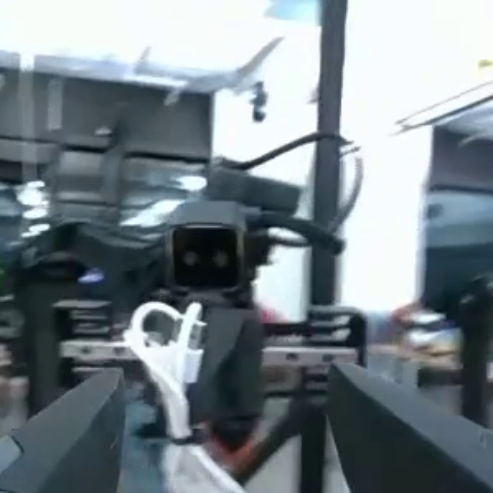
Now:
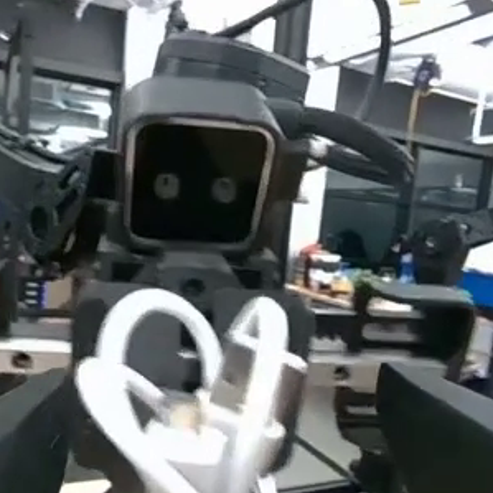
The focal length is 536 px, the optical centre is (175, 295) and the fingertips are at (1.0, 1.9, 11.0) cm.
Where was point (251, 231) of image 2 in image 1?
[238, 281]
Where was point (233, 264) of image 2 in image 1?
[226, 298]
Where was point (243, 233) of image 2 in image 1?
[234, 282]
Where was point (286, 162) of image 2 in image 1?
[253, 243]
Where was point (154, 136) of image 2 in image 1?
[180, 234]
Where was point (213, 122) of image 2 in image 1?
[209, 226]
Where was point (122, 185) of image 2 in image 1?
[169, 258]
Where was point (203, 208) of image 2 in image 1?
[210, 269]
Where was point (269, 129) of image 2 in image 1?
[237, 228]
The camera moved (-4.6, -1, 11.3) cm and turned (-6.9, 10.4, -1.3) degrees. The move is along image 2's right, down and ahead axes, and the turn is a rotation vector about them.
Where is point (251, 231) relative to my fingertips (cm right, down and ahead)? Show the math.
In image 1: (238, 281)
Lens distortion: small
Corrected for the turn = (238, 281) rotated by (6.9, -10.4, 1.3) degrees = (141, 216)
Parallax in x = 141 - 251 = -110 px
Pixels from centre = 141 - 175 = -34 px
Depth = (focal length * move right - pixels from centre * move ahead) / parallax = (536 * (-4.6) - (-34) * 11.3) / (-110) = (-2465.6 - (-384.2)) / (-110) = -2081.4 / (-110) = 18.9 cm
Right of the camera = (x - centre x) * depth / focal length = (251 - 175) * 18.9 / 536 = 2.7 cm
Down from the camera = (y - centre y) * depth / focal length = (231 - 295) * 18.9 / 536 = -2.3 cm
From the fingertips = (right, down, depth) - fingertips = (2.7, -2.3, 18.9) - (1.0, 1.9, 11.0) = (1.7, -4.2, 7.9) cm
If I closed now, would that point be between the fingertips? no
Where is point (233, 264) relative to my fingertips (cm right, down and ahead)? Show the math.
In image 1: (226, 298)
Lens distortion: small
Corrected for the turn = (226, 298) rotated by (6.9, -10.4, 1.3) degrees = (129, 233)
Parallax in x = 129 - 233 = -104 px
Pixels from centre = 129 - 175 = -46 px
Depth = (focal length * move right - pixels from centre * move ahead) / parallax = (536 * (-4.6) - (-46) * 11.3) / (-104) = (-2465.6 - (-519.8)) / (-104) = -1945.8 / (-104) = 18.7 cm
Right of the camera = (x - centre x) * depth / focal length = (233 - 175) * 18.7 / 536 = 2.0 cm
Down from the camera = (y - centre y) * depth / focal length = (264 - 295) * 18.7 / 536 = -1.1 cm
From the fingertips = (right, down, depth) - fingertips = (2.0, -1.1, 18.7) - (1.0, 1.9, 11.0) = (1.0, -3.0, 7.7) cm
If I closed now, would that point be between the fingertips? no
